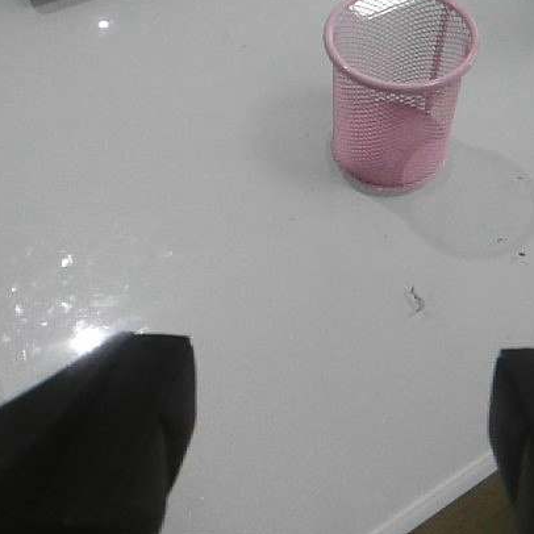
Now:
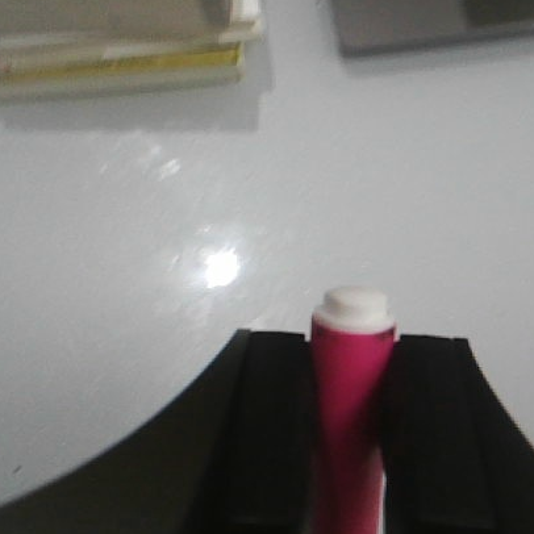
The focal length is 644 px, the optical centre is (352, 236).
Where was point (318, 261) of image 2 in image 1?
[42, 131]
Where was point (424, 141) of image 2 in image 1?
[109, 39]
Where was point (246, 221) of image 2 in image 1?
out of view
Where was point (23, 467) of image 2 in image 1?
out of view
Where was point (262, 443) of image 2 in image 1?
on the gripper
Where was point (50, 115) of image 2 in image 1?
out of view
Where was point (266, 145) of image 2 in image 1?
out of view
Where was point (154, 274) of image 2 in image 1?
out of view
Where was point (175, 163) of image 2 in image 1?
out of view
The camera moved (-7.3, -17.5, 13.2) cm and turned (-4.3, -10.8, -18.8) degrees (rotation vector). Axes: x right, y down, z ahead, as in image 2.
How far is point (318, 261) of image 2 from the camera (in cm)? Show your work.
Match in image 1: (42, 131)
Lens distortion: small
Corrected for the turn = (42, 131) rotated by (4.3, 10.8, 18.8) degrees = (229, 18)
Parallax in y = 18 - 261 = -243 px
Pixels from centre = 18 - 236 = -218 px
Depth = (focal length * move down - pixels from centre * move ahead) / parallax = (644 * (-17.5) - (-218) * 13.2) / (-243) = (-11270 - (-2877.6)) / (-243) = -8392.4 / (-243) = 34.5 cm
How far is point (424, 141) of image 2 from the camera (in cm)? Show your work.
Match in image 1: (109, 39)
Lens distortion: small
Corrected for the turn = (109, 39) rotated by (4.3, 10.8, 18.8) degrees = (315, -53)
Parallax in y = -53 - 141 = -194 px
Pixels from centre = -53 - 236 = -289 px
Depth = (focal length * move down - pixels from centre * move ahead) / parallax = (644 * (-17.5) - (-289) * 13.2) / (-194) = (-11270 - (-3814.8)) / (-194) = -7455.2 / (-194) = 38.4 cm
